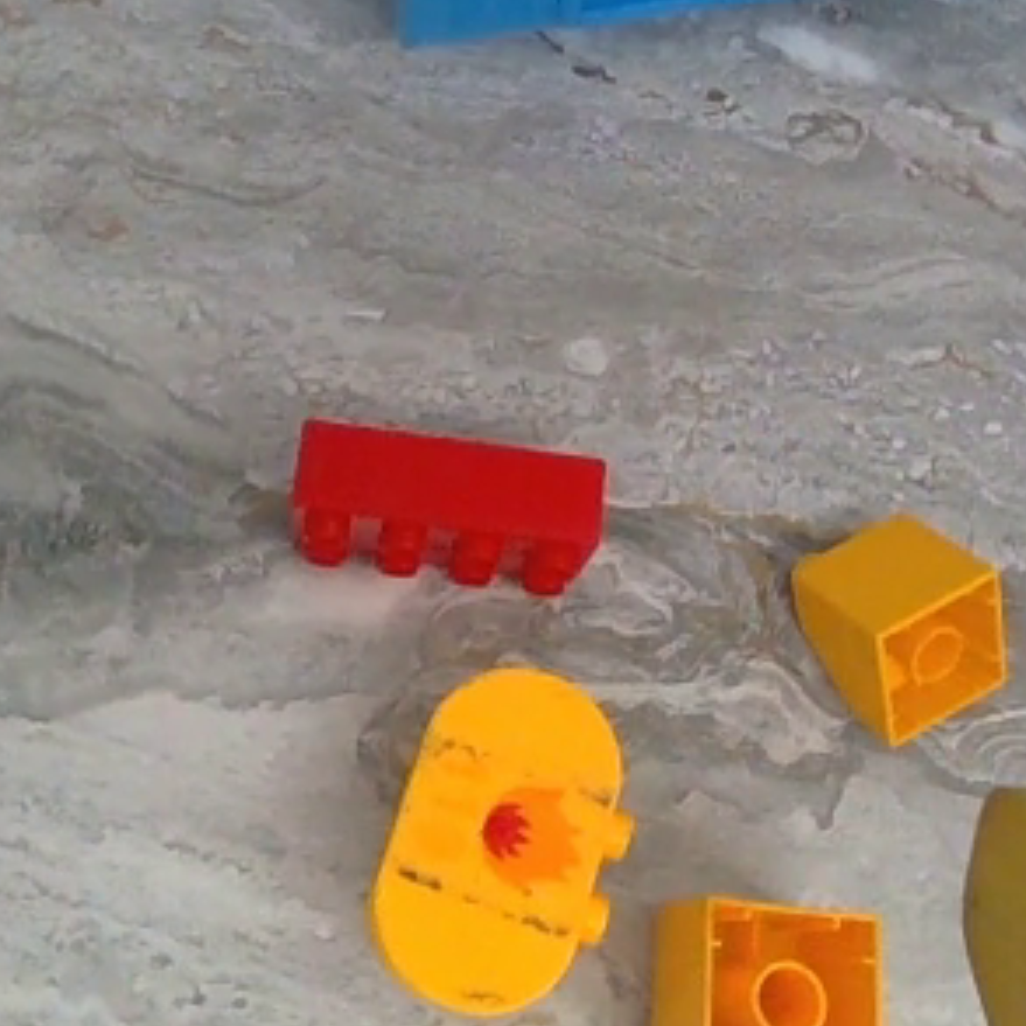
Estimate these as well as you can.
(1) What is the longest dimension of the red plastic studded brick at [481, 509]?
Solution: about 2.4 inches
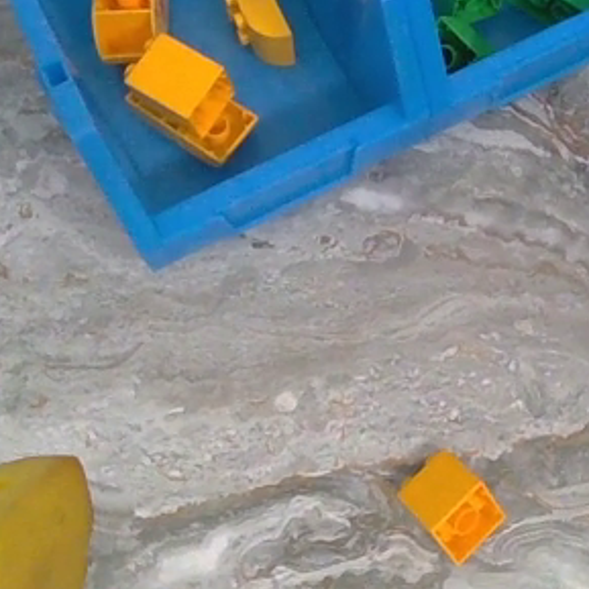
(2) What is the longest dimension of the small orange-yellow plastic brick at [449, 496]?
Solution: about 1.7 inches
